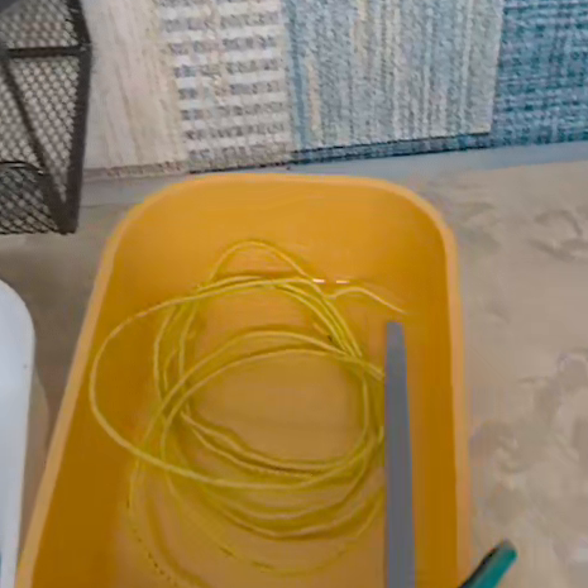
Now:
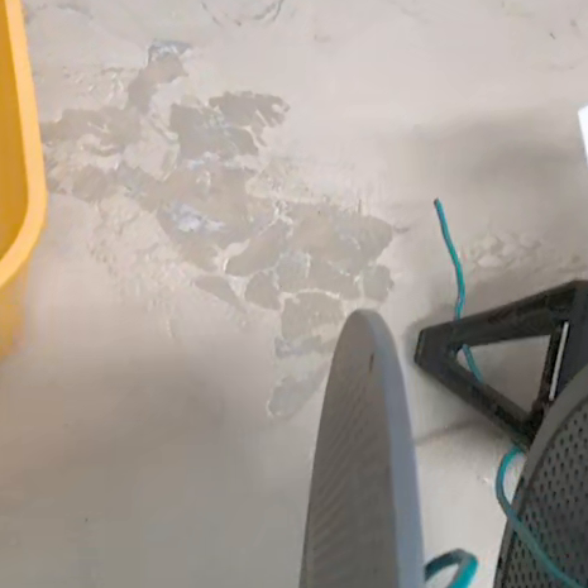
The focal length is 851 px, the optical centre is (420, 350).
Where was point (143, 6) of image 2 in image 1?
[557, 312]
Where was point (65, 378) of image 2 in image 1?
out of view
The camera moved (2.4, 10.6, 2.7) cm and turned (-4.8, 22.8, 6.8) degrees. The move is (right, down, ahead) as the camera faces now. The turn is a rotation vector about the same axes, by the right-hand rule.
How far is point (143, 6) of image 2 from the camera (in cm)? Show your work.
Match in image 1: (557, 312)
Lens distortion: small, but non-square pixels can throw off triangulation
Estimated depth: about 43.3 cm
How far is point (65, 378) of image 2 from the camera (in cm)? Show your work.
Match in image 1: out of view, so can't triangulate
Estimated depth: about 31.7 cm
